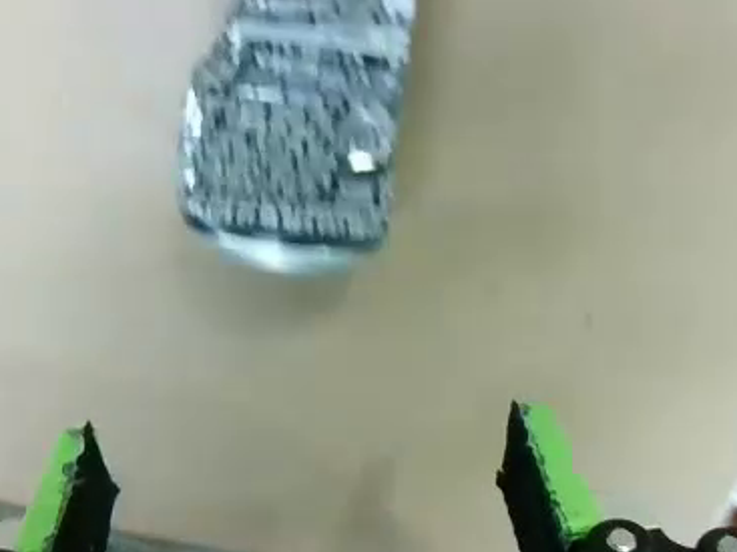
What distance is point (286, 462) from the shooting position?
251mm

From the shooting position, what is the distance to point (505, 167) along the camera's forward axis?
20.4 centimetres

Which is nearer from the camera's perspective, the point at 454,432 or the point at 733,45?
the point at 733,45

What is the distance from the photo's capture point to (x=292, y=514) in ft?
0.858

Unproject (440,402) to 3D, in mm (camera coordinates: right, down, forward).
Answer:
(24, 41, 239)

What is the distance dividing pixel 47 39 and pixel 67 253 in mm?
67

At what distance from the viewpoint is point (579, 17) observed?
0.186 m

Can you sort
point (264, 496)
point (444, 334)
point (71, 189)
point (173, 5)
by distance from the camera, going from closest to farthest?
1. point (173, 5)
2. point (71, 189)
3. point (444, 334)
4. point (264, 496)

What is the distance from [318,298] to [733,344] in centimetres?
14.1

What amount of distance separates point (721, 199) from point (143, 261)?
17.8cm

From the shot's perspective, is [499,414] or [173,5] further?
[499,414]

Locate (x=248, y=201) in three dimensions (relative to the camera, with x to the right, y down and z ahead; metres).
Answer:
(-0.027, -0.017, 0.163)

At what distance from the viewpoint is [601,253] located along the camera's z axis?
0.708ft

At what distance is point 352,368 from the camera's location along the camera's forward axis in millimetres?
233

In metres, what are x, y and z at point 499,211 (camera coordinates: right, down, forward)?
(0.038, -0.018, 0.210)

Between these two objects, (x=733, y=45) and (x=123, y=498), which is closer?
(x=733, y=45)

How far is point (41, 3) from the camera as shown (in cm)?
18.2

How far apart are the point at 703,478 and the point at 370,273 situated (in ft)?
0.505

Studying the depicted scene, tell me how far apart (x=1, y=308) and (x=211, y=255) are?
0.078m

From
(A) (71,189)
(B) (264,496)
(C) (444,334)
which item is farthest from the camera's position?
(B) (264,496)

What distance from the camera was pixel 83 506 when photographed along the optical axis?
121 millimetres

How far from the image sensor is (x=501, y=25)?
18.7cm

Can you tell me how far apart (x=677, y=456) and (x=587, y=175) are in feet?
0.381
